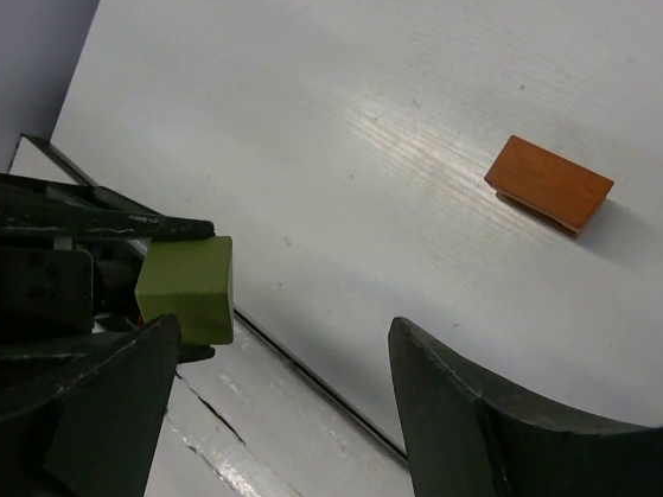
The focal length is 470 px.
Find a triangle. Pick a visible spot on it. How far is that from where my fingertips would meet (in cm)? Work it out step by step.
Where the fingertips would meet: pixel (281, 328), depth ≈ 14.9 cm
Triangle: pixel (187, 288), depth ≈ 15.3 cm
Ahead = object depth - fingertip depth = 15.3 - 14.9 = 0.4 cm
Right of the fingertips ≈ -3.1 cm
Down from the fingertips ≈ -1.2 cm
Distance = sqrt(ahead^2 + right^2 + down^2) = sqrt(0.4^2 + (-3.1)^2 + (-1.2)^2) = 3.3 cm
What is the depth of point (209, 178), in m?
0.478
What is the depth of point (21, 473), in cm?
6.7
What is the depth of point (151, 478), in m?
0.526
